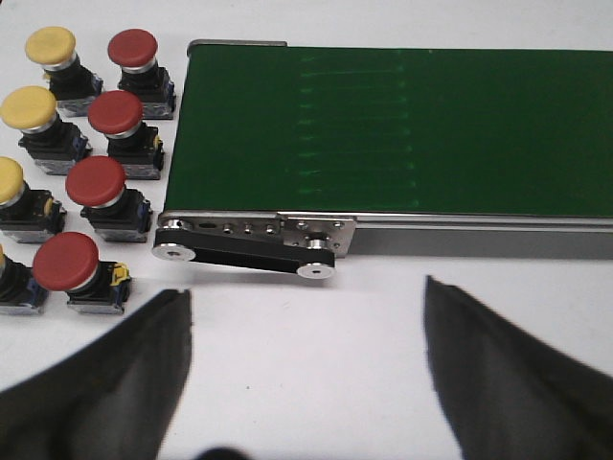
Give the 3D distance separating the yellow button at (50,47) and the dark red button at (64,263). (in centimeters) 18 centimeters
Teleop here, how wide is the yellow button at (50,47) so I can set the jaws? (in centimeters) 4 centimeters
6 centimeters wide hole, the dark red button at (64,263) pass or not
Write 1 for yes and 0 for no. 1
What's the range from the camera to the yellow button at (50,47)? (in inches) 14 inches
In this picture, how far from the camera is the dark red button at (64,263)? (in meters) 0.29 meters
